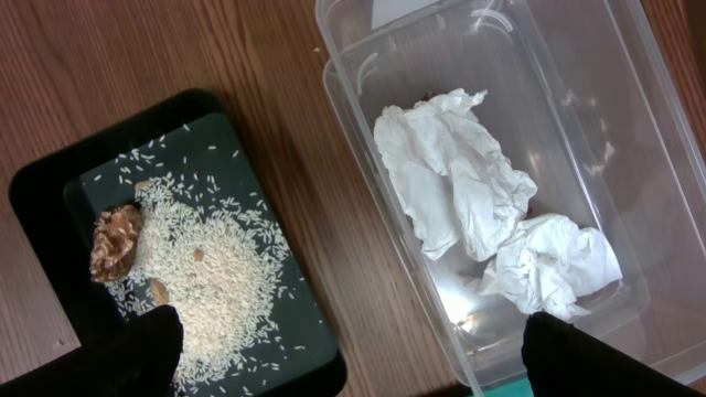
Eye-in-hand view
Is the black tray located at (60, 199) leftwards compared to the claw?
Yes.
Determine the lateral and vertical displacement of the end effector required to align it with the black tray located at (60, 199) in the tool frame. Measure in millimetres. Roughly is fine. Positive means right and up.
(-260, -65)
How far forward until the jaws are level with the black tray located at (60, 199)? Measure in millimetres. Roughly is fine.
210
